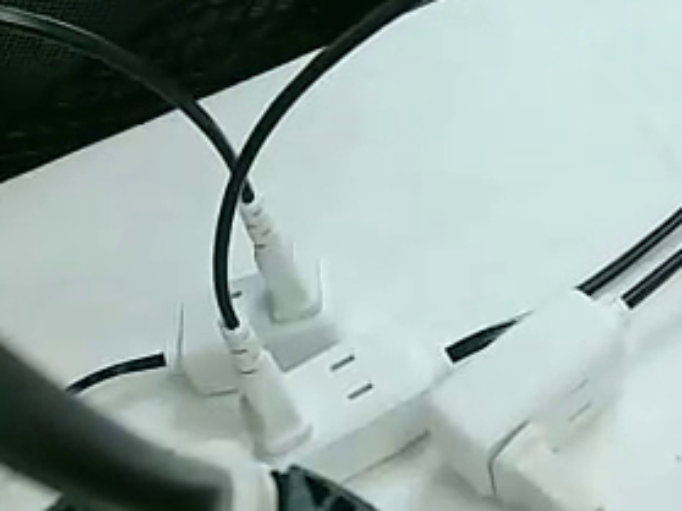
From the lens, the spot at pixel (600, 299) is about 30.1 centimetres away.
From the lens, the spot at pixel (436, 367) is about 28.1 centimetres away.
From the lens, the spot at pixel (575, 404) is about 26.4 centimetres away.
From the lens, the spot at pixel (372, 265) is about 33.7 centimetres away.
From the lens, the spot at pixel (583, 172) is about 33.5 centimetres away.
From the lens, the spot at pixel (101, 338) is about 35.7 centimetres away.
